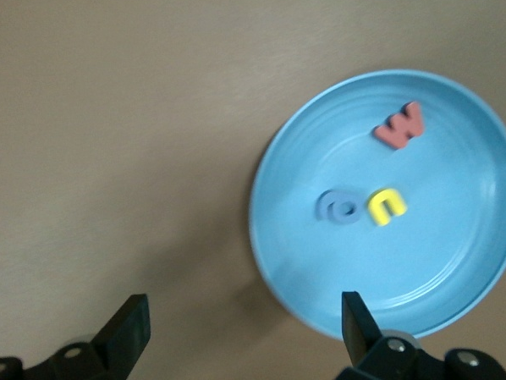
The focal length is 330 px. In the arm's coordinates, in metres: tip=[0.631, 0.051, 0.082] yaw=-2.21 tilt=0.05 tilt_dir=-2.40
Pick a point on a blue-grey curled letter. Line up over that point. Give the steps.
Blue-grey curled letter: pixel (339, 206)
Where the gripper would land: (246, 242)
Gap right in the image: about 0.071 m
Gap up in the image: about 0.027 m
Image right, in the arm's axes = (cos(yaw), sin(yaw)) = (cos(-2.21), sin(-2.21)) = (-0.597, -0.803)
Image up, in the arm's axes = (-sin(yaw), cos(yaw)) = (0.803, -0.597)
Move = gap right * image right + gap up * image up = 0.071 * (-0.597, -0.803) + 0.027 * (0.803, -0.597) = (-0.021, -0.073) m
Goal = tip + move = (0.631, 0.051) + (-0.021, -0.073) = (0.610, -0.022) m
Length of the move = sqrt((-0.021)^2 + (-0.073)^2) = 0.076 m
Lined up before moving (within 0.02 m)? 0.076 >= 0.02, so no
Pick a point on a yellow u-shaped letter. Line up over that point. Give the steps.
Yellow u-shaped letter: pixel (378, 206)
Where the gripper would land: (246, 242)
Gap right in the image: about 0.099 m
Gap up in the image: about 0.028 m
Image right, in the arm's axes = (cos(yaw), sin(yaw)) = (cos(-2.21), sin(-2.21)) = (-0.597, -0.803)
Image up, in the arm's axes = (-sin(yaw), cos(yaw)) = (0.803, -0.597)
Move = gap right * image right + gap up * image up = 0.099 * (-0.597, -0.803) + 0.028 * (0.803, -0.597) = (-0.037, -0.096) m
Goal = tip + move = (0.631, 0.051) + (-0.037, -0.096) = (0.594, -0.045) m
Length of the move = sqrt((-0.037)^2 + (-0.096)^2) = 0.103 m
Lined up before moving (within 0.02 m)? 0.103 >= 0.02, so no
